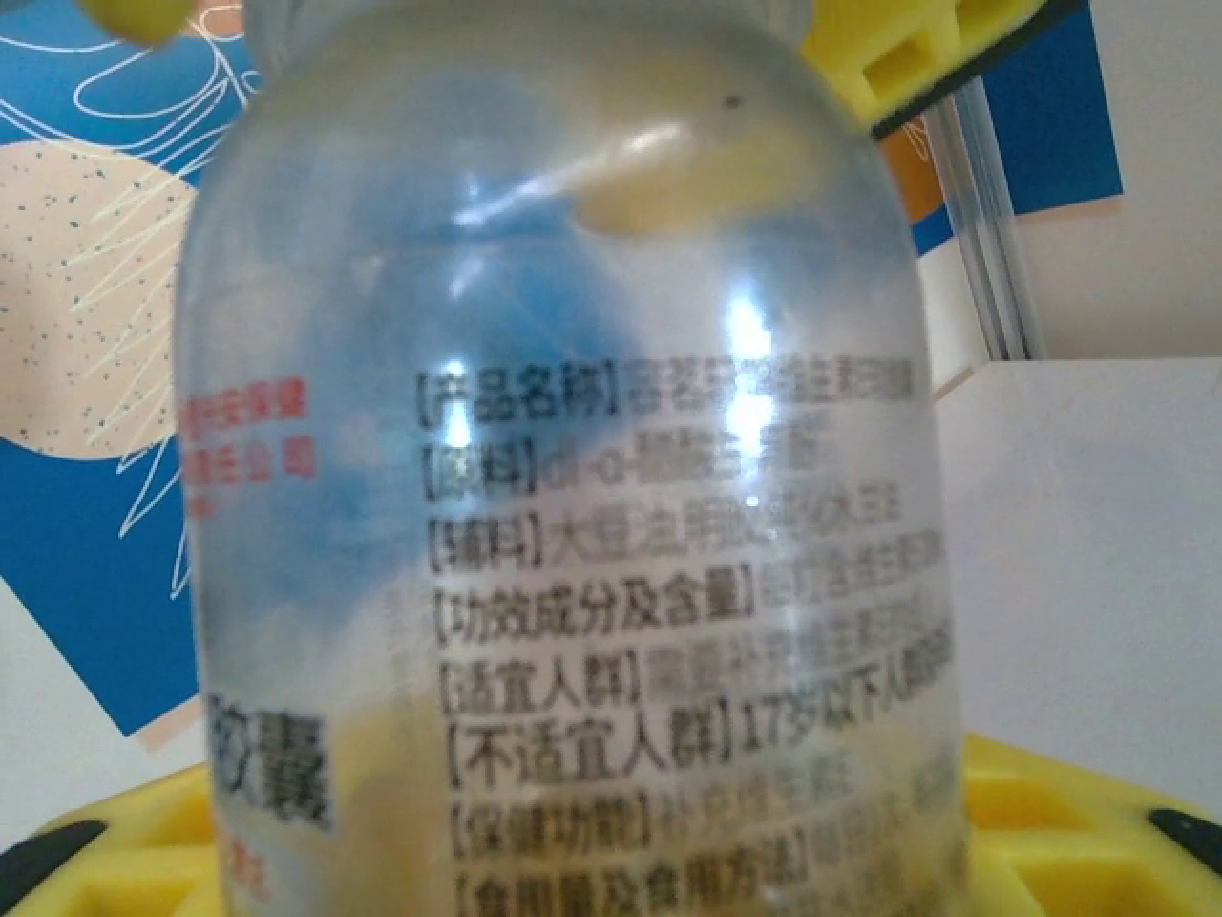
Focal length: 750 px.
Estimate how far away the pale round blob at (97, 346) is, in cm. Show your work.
Actual span ≈ 17.4 cm
Endpoints: (97, 146), (97, 457)
Span in the image = 457 - 146 = 311 px
Depth = focal length × actual span / span in the image = 750 × 17.4 / 311 = 42.0 cm
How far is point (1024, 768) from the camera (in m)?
0.070
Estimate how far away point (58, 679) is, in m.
0.424
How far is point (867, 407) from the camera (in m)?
0.059
